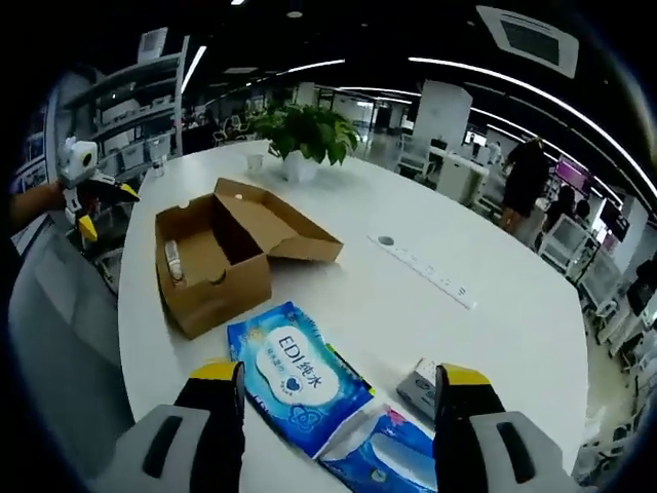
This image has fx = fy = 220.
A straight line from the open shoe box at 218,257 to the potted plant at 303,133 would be 477 mm long.
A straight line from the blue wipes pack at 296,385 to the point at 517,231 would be 2854 mm long.
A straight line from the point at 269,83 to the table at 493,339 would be 6763 mm long.
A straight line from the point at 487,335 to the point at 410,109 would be 6017 mm long.
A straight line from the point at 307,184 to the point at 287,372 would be 674 mm long.
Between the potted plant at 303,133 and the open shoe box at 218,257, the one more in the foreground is the open shoe box.
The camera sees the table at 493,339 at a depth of 313 mm.
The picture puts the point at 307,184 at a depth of 749 mm.
